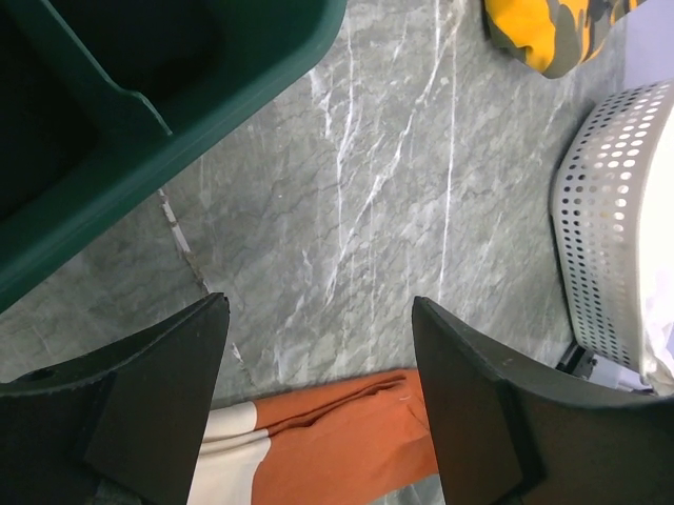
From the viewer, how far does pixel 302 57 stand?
101 mm

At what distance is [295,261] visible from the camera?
0.210 metres

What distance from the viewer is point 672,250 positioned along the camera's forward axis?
17.24 inches

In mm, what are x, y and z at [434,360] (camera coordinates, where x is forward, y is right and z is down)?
(119, 29, 30)

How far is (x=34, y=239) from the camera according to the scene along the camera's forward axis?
0.263 feet

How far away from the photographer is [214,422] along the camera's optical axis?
193 mm

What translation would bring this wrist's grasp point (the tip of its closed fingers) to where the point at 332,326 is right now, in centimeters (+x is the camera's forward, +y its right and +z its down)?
(8.7, 0.4, 2.3)

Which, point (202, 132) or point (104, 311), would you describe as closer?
point (202, 132)

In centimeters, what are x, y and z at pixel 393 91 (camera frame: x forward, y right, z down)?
(23.8, 3.3, -9.5)

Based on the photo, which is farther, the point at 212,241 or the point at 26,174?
the point at 212,241

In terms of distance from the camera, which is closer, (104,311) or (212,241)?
(104,311)

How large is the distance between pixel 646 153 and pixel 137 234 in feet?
1.297

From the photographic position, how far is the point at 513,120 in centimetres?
34.0

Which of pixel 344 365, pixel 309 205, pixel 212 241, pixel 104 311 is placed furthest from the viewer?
pixel 344 365

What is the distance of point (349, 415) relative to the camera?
240 mm

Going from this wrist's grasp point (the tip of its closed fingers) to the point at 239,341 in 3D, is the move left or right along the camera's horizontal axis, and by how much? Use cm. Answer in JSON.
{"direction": "left", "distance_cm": 4.0}

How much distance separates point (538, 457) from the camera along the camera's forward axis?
2.32 inches

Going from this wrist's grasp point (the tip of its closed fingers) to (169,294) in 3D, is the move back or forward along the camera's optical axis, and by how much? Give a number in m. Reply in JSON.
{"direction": "forward", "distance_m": 0.019}

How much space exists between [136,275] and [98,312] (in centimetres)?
1.9

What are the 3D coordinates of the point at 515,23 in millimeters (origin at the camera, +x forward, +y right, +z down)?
(270, 119, -154)

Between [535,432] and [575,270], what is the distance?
1.467 ft

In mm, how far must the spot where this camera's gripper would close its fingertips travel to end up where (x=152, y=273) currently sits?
69

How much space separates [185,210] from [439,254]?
0.622ft

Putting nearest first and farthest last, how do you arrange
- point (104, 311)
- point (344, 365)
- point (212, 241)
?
point (104, 311) → point (212, 241) → point (344, 365)

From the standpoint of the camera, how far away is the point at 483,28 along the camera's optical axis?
29.0cm

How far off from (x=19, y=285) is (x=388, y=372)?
0.763 ft

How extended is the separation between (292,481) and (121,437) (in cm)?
16.9
